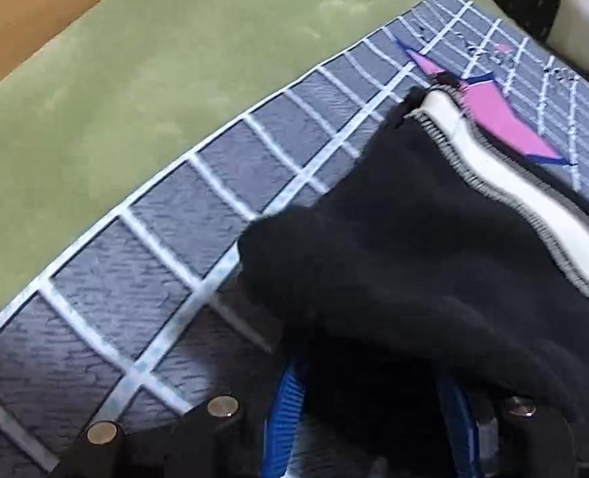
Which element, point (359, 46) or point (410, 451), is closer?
point (410, 451)

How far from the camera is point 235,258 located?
0.15 meters

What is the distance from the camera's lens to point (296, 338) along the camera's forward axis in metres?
0.11

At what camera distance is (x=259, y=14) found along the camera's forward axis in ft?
0.85

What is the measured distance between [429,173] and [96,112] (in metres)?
0.15

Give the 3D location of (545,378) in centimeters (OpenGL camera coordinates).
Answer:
(6.0, -3.6, -8.3)

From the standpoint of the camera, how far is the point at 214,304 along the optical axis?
5.35 inches

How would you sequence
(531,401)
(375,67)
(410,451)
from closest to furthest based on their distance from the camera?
(531,401) < (410,451) < (375,67)

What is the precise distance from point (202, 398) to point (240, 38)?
20.9cm

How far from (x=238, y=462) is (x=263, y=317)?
0.07 m

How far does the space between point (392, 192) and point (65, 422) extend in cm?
14.8

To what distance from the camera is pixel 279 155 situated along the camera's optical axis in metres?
0.19

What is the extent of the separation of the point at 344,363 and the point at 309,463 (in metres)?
0.04

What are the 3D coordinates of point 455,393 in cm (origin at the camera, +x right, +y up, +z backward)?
(3.5, -3.6, -8.4)

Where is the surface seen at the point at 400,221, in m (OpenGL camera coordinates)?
(0.043, 0.007, -0.164)

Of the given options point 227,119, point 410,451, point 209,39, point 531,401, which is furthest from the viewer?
point 209,39

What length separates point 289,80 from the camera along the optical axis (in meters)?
0.22

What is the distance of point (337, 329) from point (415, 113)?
0.424 feet

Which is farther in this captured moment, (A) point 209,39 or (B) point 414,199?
(A) point 209,39

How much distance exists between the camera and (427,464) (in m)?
0.12

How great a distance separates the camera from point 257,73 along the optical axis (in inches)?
8.66

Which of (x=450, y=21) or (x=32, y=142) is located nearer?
(x=32, y=142)

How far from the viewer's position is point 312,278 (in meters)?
0.11
